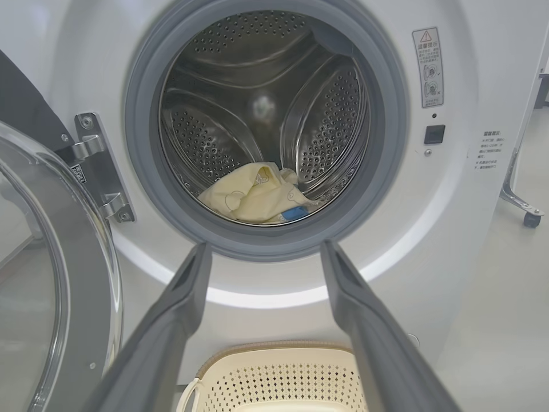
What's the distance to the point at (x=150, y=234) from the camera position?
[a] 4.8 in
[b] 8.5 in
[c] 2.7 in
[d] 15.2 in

d

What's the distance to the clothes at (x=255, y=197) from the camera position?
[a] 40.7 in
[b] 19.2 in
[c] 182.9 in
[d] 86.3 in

b

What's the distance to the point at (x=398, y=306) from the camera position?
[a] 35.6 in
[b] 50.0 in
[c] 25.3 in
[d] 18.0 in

d

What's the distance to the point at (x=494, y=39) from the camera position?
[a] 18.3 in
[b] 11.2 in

b

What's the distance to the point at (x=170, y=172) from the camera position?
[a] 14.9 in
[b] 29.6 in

a

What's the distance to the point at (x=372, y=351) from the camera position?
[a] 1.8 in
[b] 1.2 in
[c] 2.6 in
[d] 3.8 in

c

